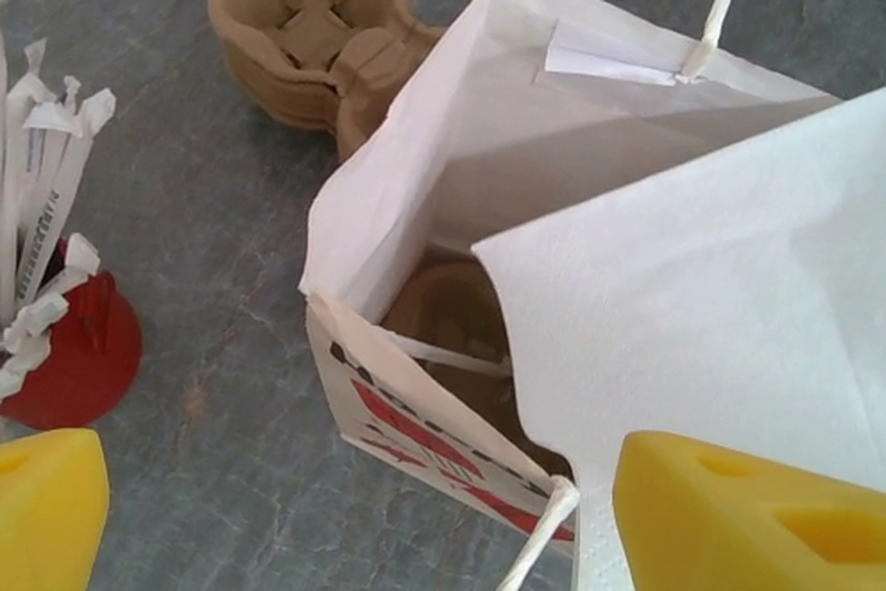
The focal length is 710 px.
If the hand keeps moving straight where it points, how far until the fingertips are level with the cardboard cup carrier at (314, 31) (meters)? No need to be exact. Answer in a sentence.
Moving straight along its axis, the tool tip reaches the level of the cardboard cup carrier at (314, 31) after 0.38 m.
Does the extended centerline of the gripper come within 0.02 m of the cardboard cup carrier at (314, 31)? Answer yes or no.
no
